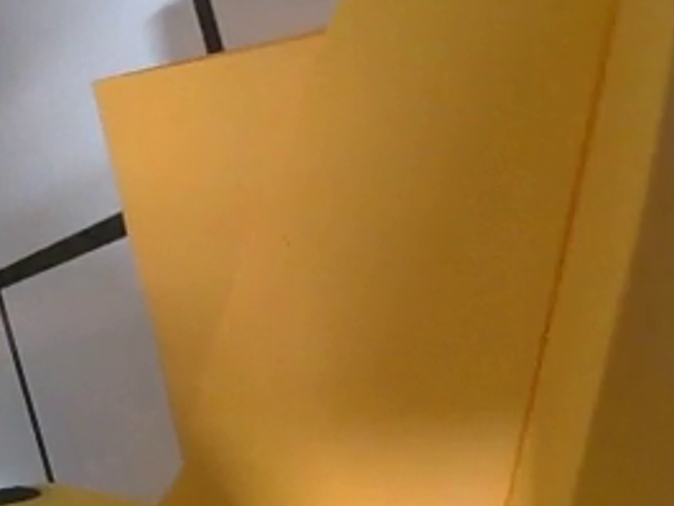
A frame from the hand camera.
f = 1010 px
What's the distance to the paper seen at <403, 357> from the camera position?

10 cm

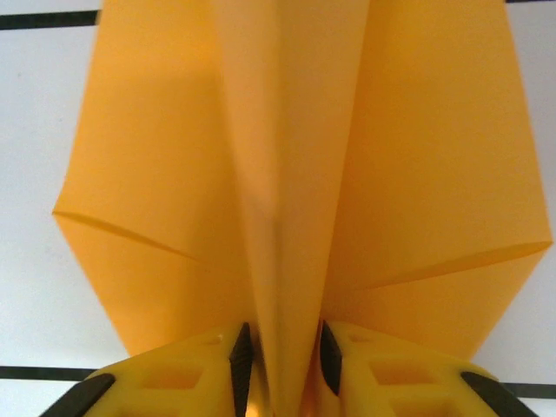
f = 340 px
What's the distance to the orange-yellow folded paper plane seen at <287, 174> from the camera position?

9 cm

